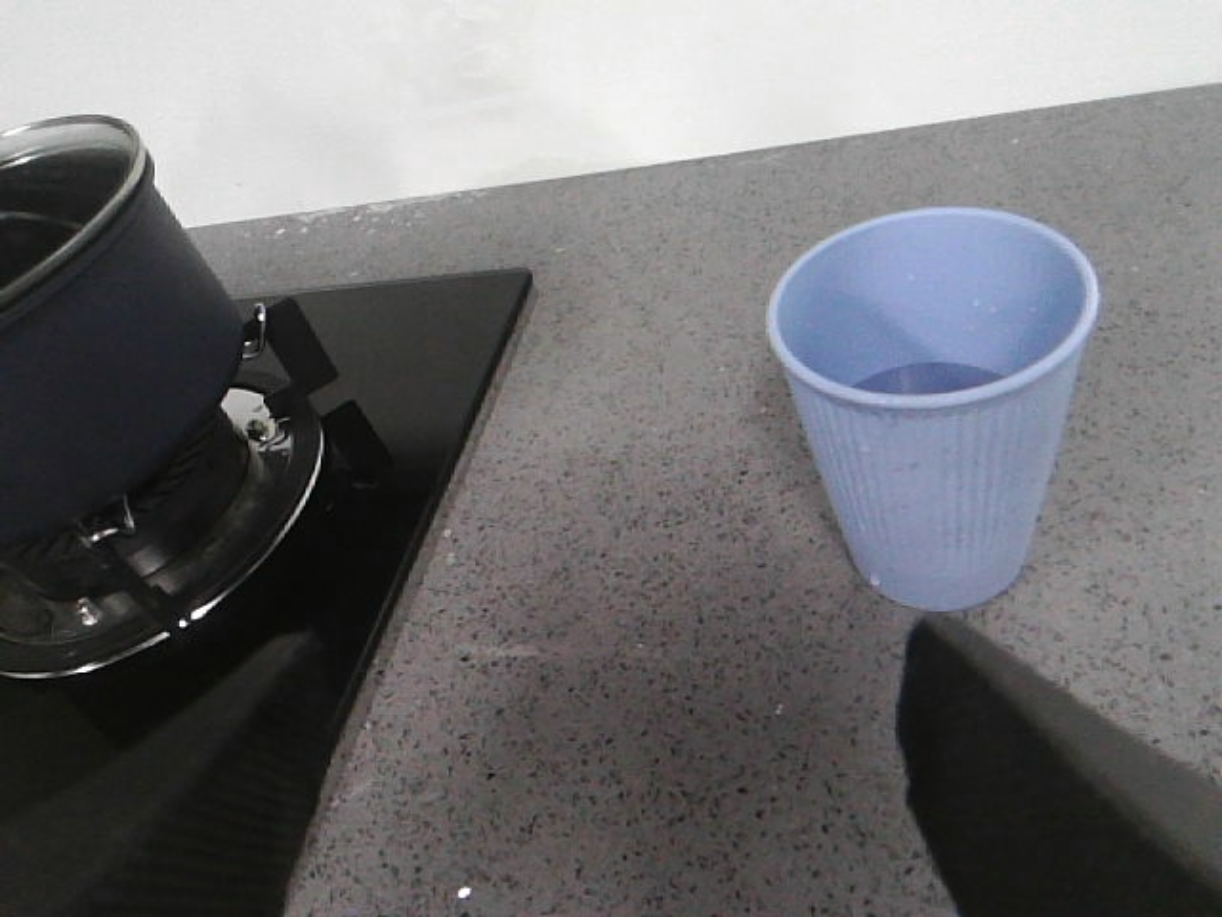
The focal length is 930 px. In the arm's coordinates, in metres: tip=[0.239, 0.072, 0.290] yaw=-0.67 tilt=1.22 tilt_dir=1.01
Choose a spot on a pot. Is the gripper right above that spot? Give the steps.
Pot: at (121, 329)
Where the gripper would land: below the picture
Offset right in the picture ≈ -0.184 m
Offset up in the picture ≈ 0.202 m
Picture right, in the arm's axes = (cos(yaw), sin(yaw)) = (cos(-0.67), sin(-0.67)) = (0.784, -0.621)
Picture up, in the arm's axes = (-sin(yaw), cos(yaw)) = (0.621, 0.784)
Move = offset right * picture right + offset up * picture up = -0.184 * (0.784, -0.621) + 0.202 * (0.621, 0.784) = (-0.019, 0.273) m
Goal = tip + move = (0.239, 0.072) + (-0.019, 0.273) = (0.220, 0.345) m
Length of the move = sqrt((-0.019)^2 + 0.273^2) = 0.274 m
Lined up (within 0.02 m)? 0.274 >= 0.02, so no
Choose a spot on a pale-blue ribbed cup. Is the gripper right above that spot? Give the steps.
Pale-blue ribbed cup: at (961, 310)
Where the gripper would land: below the picture
Offset right in the picture ≈ 0.084 m
Offset up in the picture ≈ 0.169 m
Picture right, in the arm's axes = (cos(yaw), sin(yaw)) = (cos(-0.67), sin(-0.67)) = (0.784, -0.621)
Picture up, in the arm's axes = (-sin(yaw), cos(yaw)) = (0.621, 0.784)
Move = offset right * picture right + offset up * picture up = 0.084 * (0.784, -0.621) + 0.169 * (0.621, 0.784) = (0.171, 0.080) m
Goal = tip + move = (0.239, 0.072) + (0.171, 0.080) = (0.410, 0.152) m
Length of the move = sqrt(0.171^2 + 0.080^2) = 0.189 m
Lined up (within 0.02 m)? 0.189 >= 0.02, so no
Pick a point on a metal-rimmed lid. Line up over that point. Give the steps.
Metal-rimmed lid: at (69, 170)
Where the gripper would land: below the picture
Offset right in the picture ≈ -0.217 m
Offset up in the picture ≈ 0.279 m
Picture right, in the arm's axes = (cos(yaw), sin(yaw)) = (cos(-0.67), sin(-0.67)) = (0.784, -0.621)
Picture up, in the arm's axes = (-sin(yaw), cos(yaw)) = (0.621, 0.784)
Move = offset right * picture right + offset up * picture up = -0.217 * (0.784, -0.621) + 0.279 * (0.621, 0.784) = (0.003, 0.353) m
Goal = tip + move = (0.239, 0.072) + (0.003, 0.353) = (0.242, 0.425) m
Length of the move = sqrt(0.003^2 + 0.353^2) = 0.353 m
Lined up before the move (within 0.02 m)? 0.353 >= 0.02, so no
